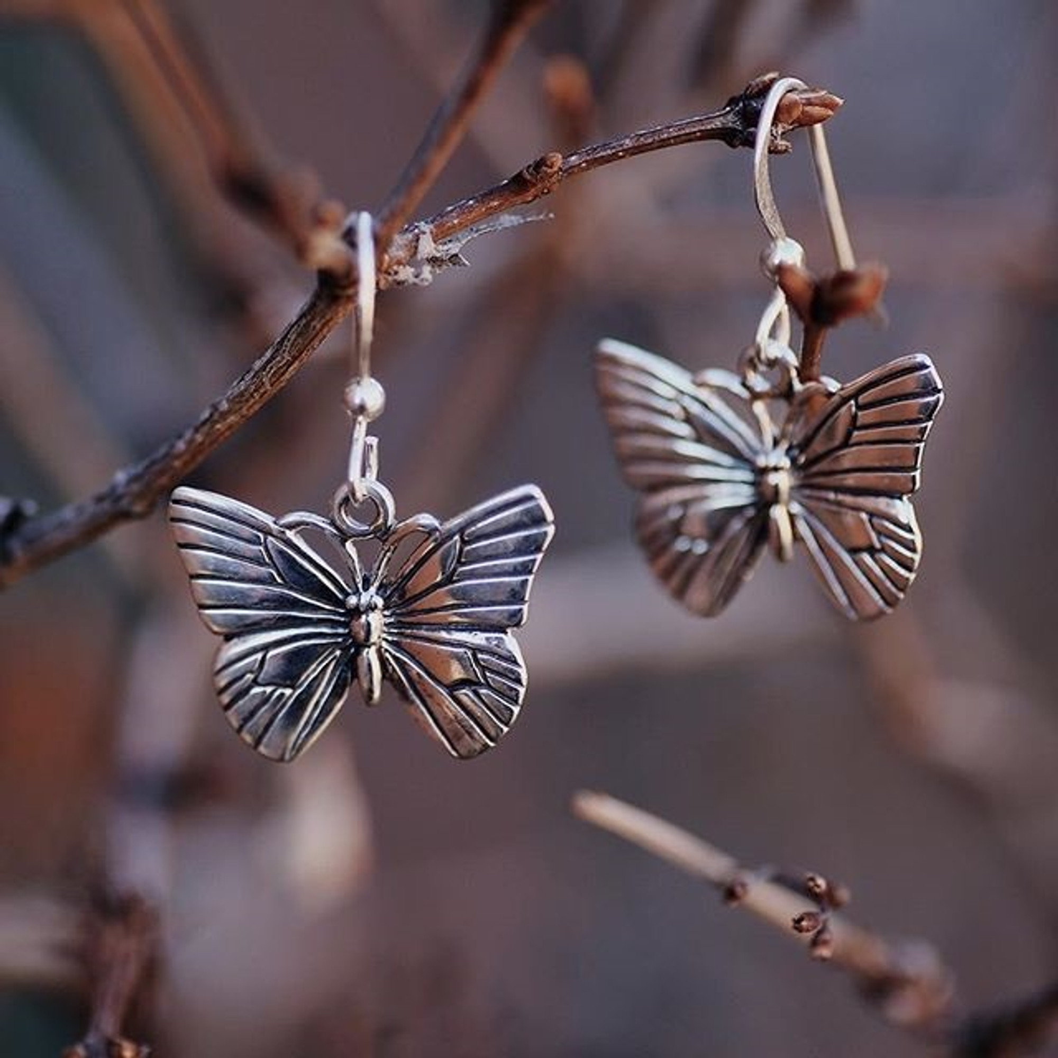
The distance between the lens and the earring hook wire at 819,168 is 124 millimeters.
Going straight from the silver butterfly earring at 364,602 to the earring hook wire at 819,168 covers 36 millimeters.
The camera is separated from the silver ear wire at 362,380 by 115 millimeters.
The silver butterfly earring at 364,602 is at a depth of 117 millimeters.
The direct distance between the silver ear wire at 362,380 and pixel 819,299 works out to 24 millimeters.
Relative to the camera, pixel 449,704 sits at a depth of 118 millimeters.
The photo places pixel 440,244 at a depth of 109 millimeters.
